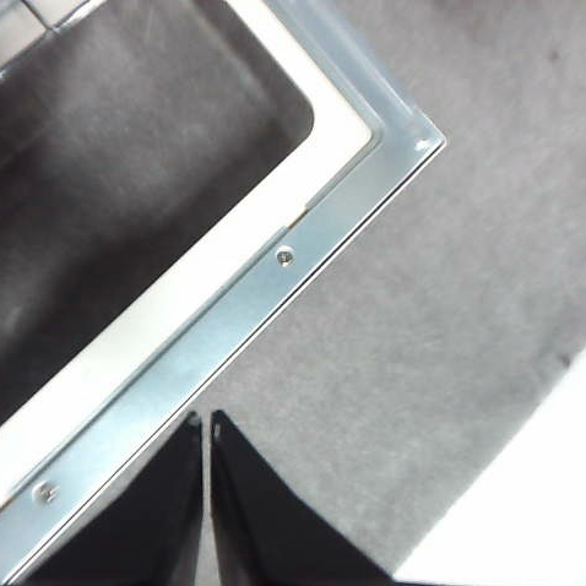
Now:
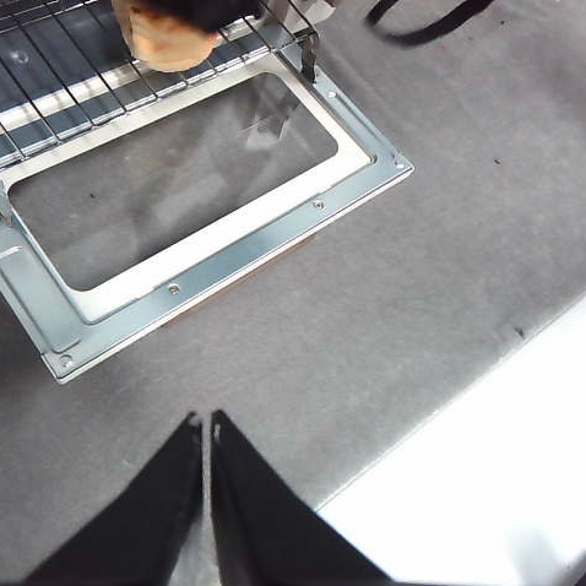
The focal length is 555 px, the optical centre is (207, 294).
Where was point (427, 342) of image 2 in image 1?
[442, 406]
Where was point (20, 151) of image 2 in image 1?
out of view
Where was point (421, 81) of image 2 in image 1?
out of view
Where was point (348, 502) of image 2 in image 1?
out of view
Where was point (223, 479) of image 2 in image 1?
on the gripper
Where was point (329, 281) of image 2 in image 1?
[302, 338]
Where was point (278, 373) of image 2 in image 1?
hidden
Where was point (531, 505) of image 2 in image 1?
out of view
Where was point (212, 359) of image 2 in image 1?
hidden
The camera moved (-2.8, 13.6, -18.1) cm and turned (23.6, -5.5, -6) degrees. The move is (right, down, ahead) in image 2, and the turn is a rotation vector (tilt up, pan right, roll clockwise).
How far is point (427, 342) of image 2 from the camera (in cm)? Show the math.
In image 1: (442, 406)
Lens distortion: small
Without the rotation = (442, 406) rotated by (-23.6, 5.5, 6) degrees = (537, 735)
Parallax in y = 735 - 342 = 393 px
Pixels from centre = 735 - 294 = 441 px
Depth = (focal length * move down - pixels from centre * move ahead) / parallax = (555 * 13.6 - 441 * (-18.1)) / 393 = (7548 - (-7982.1)) / 393 = 15530.1 / 393 = 39.5 cm
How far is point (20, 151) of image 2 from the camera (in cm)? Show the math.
In image 1: out of view, so can't triangulate
Depth by eye ≈ 34.2 cm
